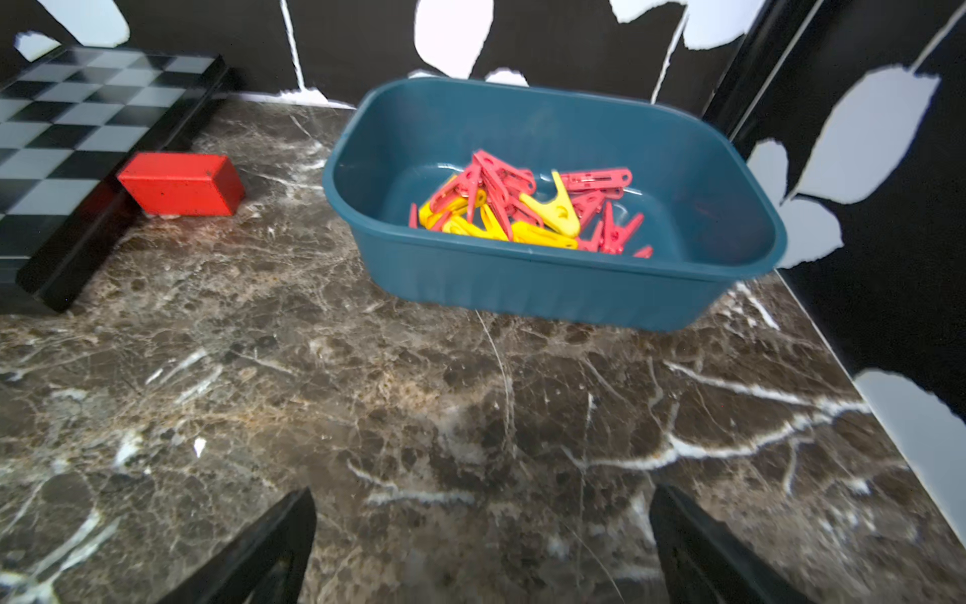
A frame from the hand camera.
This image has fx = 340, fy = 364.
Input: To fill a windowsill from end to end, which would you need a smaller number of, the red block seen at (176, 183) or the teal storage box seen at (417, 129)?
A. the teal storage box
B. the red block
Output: A. the teal storage box
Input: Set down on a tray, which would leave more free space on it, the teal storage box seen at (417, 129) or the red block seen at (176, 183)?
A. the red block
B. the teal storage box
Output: A. the red block
